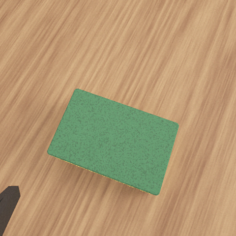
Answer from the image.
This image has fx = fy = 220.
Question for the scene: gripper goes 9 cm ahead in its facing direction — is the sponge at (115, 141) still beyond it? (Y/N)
N

